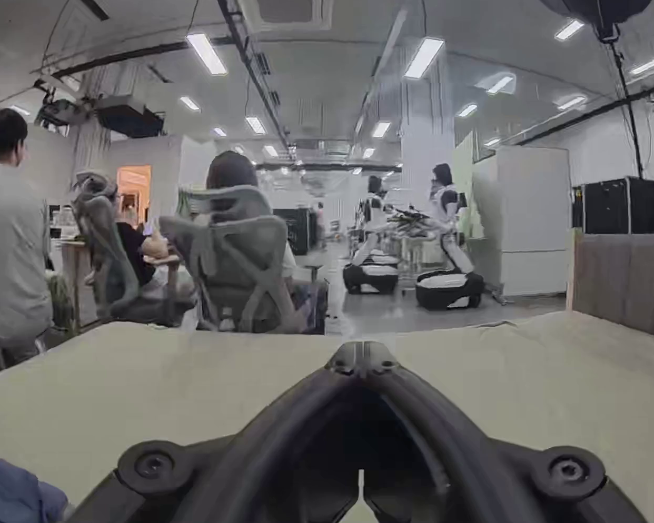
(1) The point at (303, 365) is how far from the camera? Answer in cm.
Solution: 82.6 centimetres
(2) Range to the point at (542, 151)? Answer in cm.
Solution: 260.6 centimetres
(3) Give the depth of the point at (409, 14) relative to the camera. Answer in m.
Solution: 4.215 metres
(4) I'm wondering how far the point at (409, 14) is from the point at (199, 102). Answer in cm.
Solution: 588.0 centimetres
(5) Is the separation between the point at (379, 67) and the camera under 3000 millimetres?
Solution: No
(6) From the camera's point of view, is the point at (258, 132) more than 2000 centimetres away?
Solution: No
